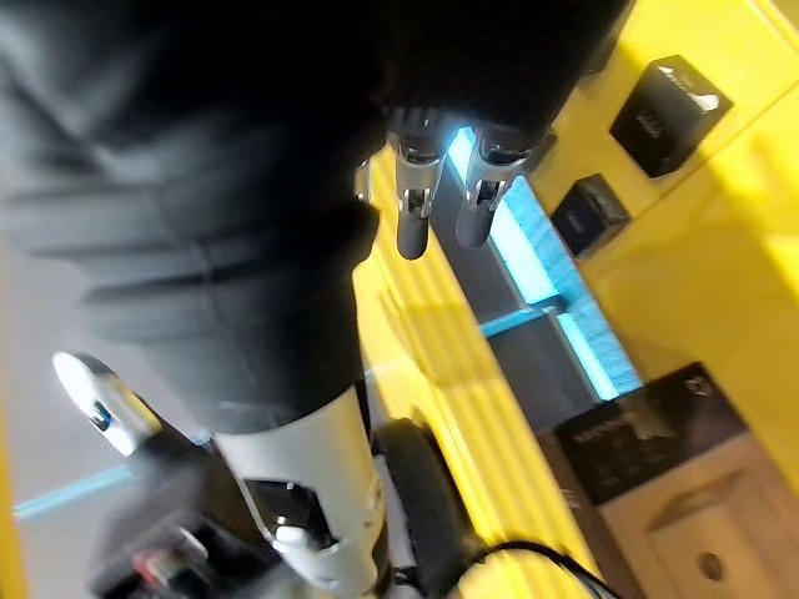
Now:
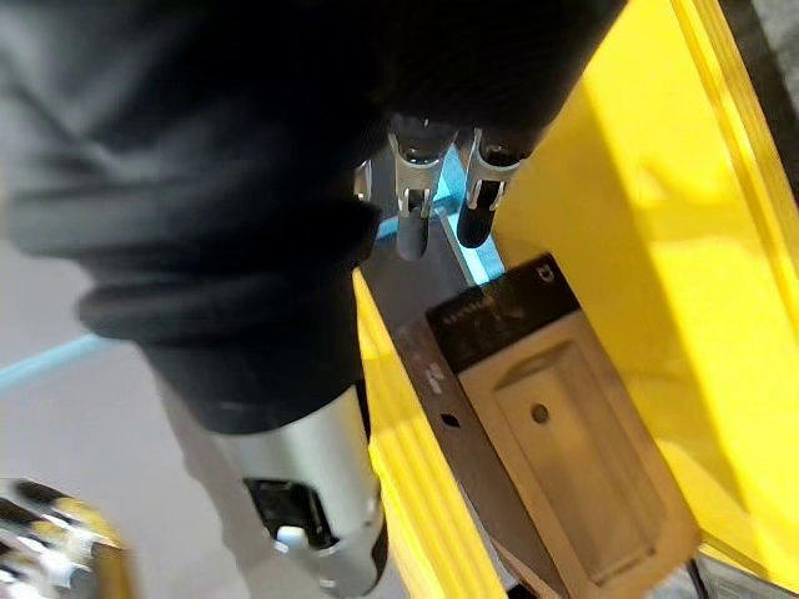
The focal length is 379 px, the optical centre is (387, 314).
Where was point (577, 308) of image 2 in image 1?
[745, 429]
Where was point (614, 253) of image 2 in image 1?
[794, 367]
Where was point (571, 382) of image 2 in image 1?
[750, 525]
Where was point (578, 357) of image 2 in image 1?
[756, 492]
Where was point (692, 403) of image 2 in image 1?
out of view
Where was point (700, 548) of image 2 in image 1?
out of view
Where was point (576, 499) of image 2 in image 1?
out of view
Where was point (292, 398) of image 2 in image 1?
on the gripper
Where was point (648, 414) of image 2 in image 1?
out of view
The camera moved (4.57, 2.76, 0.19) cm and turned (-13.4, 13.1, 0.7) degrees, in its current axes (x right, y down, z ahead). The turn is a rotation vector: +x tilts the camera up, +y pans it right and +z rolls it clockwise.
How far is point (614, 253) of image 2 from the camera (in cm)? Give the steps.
Same point in image 1: (794, 367)
Lens distortion: too large to triangulate
Depth ≈ 51.5 cm
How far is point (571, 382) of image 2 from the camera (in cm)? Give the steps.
Same point in image 1: (750, 525)
Lens distortion: too large to triangulate
Depth ≈ 62.9 cm
